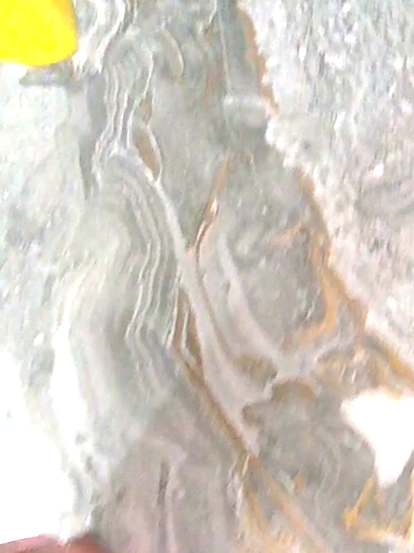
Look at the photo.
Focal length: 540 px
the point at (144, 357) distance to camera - 13.6 centimetres
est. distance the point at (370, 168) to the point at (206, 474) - 8.7 centimetres
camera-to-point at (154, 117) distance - 15.1 centimetres
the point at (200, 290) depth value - 13.8 centimetres
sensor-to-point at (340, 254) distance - 13.4 centimetres
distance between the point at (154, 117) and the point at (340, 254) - 6.3 centimetres
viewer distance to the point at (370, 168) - 13.8 centimetres
